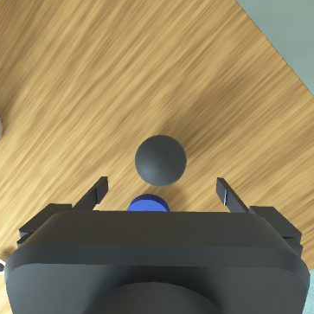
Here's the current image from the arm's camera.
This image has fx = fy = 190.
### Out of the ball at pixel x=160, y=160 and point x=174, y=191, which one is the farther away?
point x=174, y=191

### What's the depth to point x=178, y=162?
approximately 21.5 centimetres

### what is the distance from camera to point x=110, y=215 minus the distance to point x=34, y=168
approximately -23.2 centimetres

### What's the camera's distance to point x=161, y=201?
approximately 28.1 centimetres

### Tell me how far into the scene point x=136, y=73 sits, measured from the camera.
approximately 25.1 centimetres

